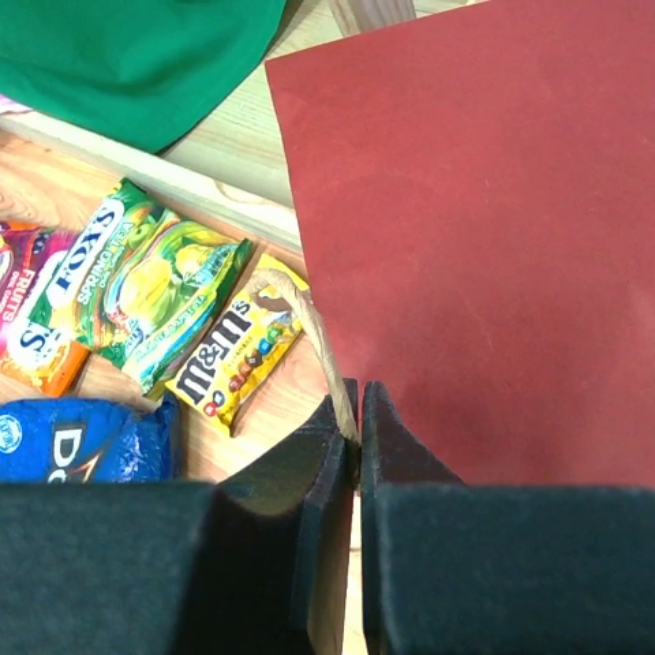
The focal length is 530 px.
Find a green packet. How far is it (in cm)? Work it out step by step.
Pixel: (143, 280)
Endpoints: (96, 354), (183, 218)
Size in pixels = √((183 − 96)² + (354 − 218)²) = 161 px
Real size ≈ 12.4 cm
Distance from the camera = focal length × real size ÷ size in pixels = 530 × 12.4 ÷ 161 = 40.8 cm
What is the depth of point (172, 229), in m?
0.41
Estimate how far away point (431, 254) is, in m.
0.19
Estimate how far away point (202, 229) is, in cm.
40.9
